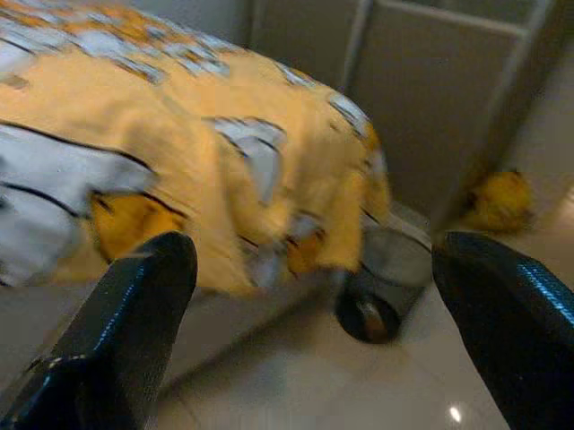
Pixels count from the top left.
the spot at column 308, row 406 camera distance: 827 millimetres
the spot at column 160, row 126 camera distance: 484 millimetres
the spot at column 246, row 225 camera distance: 560 millimetres
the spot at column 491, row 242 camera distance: 86 millimetres
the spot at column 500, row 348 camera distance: 76 millimetres
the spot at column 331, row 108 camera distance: 779 millimetres
